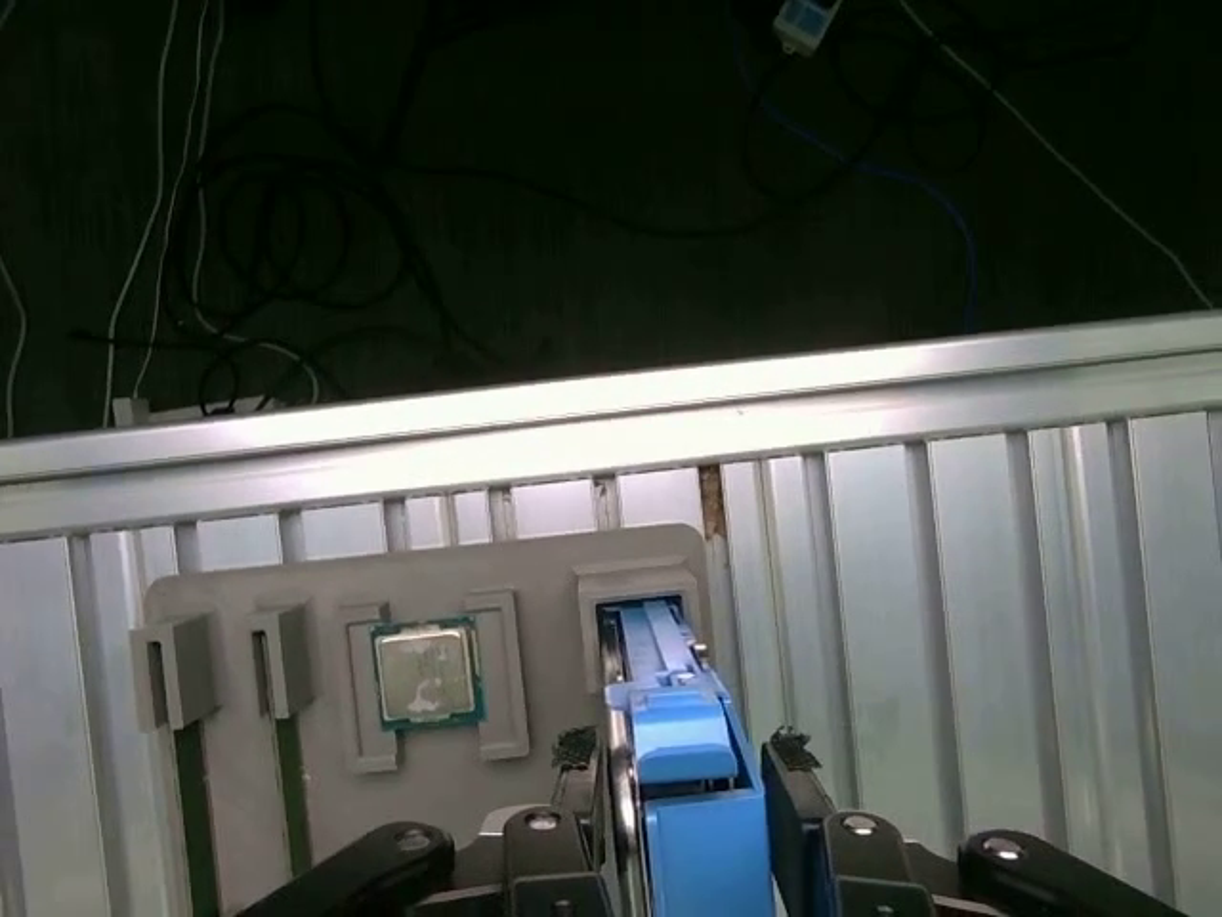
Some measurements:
Query: the processor chip how wide
A. 0.065 m B. 0.037 m
Result: B.
Query: Distance, the disk near (x=678, y=765) to the processor chip near (x=424, y=673)?
A. 0.030 m B. 0.090 m C. 0.052 m D. 0.157 m
Result: D.
Query: Which sits further from the lens, the disk or the grey holder plate?
A. the grey holder plate B. the disk
Result: A.
